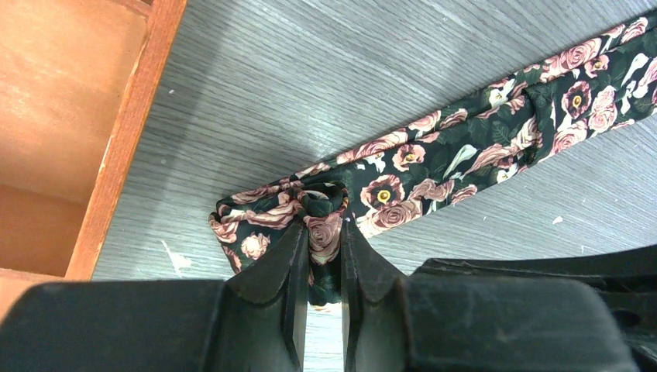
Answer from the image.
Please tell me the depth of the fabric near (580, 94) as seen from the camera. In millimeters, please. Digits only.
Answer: 200
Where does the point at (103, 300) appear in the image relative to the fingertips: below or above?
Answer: below
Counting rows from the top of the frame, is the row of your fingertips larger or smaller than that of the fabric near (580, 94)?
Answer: larger
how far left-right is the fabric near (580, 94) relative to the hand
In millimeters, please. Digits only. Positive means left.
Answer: -155
